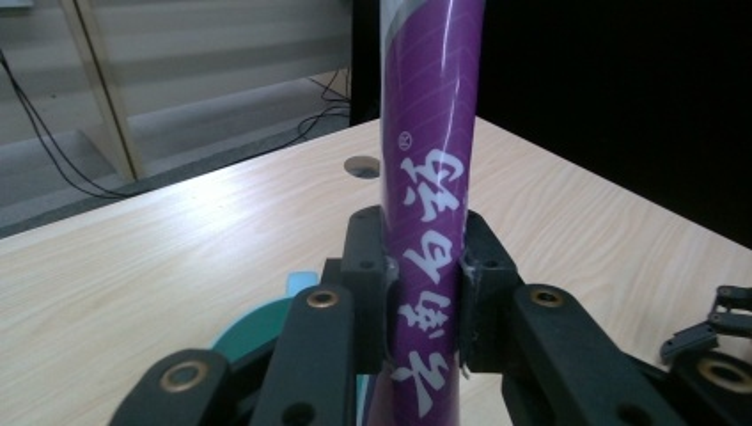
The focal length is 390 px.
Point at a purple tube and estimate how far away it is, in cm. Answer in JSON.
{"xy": [430, 27], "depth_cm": 7.4}
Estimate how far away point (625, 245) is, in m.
0.404
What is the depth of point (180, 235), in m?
0.338
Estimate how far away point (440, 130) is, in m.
0.078
